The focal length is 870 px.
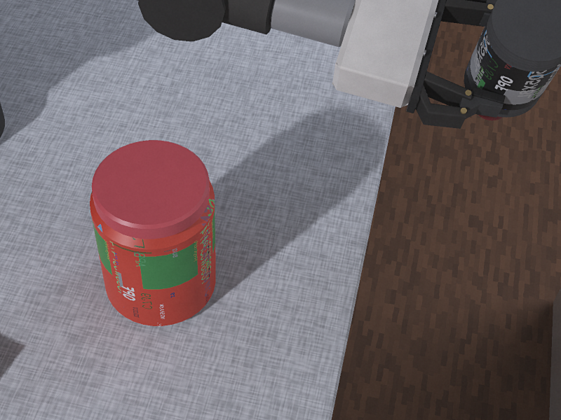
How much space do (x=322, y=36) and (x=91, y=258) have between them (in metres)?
0.254

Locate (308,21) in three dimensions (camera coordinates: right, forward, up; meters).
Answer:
(0.021, 0.657, 0.142)

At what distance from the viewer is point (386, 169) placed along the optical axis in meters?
1.714

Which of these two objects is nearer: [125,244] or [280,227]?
[125,244]

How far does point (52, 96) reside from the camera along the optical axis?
814mm

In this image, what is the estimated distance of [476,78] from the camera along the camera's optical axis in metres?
0.653

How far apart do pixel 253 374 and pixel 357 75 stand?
0.233 meters

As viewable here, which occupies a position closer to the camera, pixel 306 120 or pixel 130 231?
pixel 130 231

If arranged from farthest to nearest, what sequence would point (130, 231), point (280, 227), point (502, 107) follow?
point (280, 227)
point (502, 107)
point (130, 231)

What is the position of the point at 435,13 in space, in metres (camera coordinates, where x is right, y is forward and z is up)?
(0.116, 0.656, 0.148)

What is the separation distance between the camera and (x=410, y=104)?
2.126ft

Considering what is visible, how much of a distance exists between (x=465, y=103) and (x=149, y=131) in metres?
0.296

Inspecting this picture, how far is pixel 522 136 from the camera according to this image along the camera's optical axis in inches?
70.35

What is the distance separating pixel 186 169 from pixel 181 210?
3.6 centimetres

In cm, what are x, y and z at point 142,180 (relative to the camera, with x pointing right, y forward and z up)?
(-9.3, 59.3, 2.0)

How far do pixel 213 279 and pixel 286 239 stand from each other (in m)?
0.084

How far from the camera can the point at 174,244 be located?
585 mm

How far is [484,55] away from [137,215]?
0.271m

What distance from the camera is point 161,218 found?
57.4 centimetres

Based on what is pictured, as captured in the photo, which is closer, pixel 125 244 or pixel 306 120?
pixel 125 244

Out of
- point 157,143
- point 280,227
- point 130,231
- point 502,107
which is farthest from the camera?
point 280,227

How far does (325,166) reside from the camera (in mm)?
776

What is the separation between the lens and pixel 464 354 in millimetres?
1463
